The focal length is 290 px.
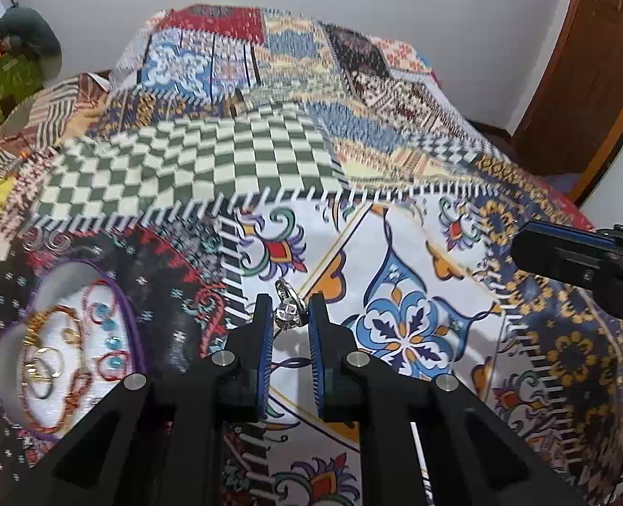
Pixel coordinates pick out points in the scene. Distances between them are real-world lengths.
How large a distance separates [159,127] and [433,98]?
0.585 meters

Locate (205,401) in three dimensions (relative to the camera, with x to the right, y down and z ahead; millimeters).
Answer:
(-25, 38, 62)

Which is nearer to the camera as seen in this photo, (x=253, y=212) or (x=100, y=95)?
(x=253, y=212)

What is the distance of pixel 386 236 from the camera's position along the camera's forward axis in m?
0.185

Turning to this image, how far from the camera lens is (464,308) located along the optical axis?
7.43 inches

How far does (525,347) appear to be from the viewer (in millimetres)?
168

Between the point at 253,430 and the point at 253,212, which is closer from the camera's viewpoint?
the point at 253,430

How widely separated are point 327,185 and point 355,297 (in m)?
0.079

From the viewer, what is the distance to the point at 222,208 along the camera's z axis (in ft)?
0.582

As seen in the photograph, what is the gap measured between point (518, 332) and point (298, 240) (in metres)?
0.184

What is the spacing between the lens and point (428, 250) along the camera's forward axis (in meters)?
0.194

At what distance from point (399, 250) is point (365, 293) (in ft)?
0.124

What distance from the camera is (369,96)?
499mm

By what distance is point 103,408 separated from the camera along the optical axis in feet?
0.166

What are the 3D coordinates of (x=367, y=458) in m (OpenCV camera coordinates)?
(0.013, 0.047, 0.053)

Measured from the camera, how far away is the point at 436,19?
1070mm

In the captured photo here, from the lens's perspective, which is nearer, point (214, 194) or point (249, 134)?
point (214, 194)

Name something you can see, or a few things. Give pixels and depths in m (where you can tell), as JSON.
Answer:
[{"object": "heart-shaped jewelry box", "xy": [128, 304]}, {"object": "patchwork bedspread", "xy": [409, 257], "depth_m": 0.187}, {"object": "silver stone ring", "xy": [287, 317]}, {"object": "wooden door", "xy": [598, 68]}]
